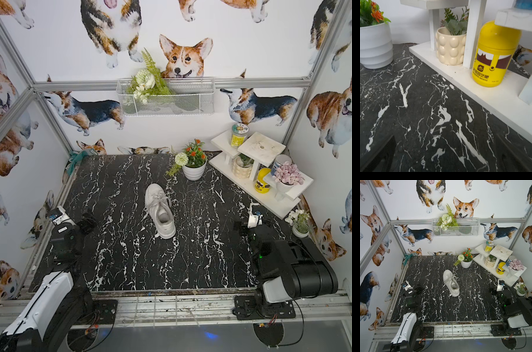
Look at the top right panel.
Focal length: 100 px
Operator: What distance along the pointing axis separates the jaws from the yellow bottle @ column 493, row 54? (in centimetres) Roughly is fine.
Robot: 13 centimetres
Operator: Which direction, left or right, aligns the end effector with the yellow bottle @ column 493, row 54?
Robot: right
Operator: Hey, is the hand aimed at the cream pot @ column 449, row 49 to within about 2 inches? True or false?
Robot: true
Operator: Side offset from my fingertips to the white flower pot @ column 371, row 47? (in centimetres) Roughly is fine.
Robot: left: 20 centimetres
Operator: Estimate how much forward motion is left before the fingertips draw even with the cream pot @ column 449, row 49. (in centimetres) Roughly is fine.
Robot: 23 centimetres
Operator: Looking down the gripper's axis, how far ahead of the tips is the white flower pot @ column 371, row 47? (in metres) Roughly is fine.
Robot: 0.22 metres
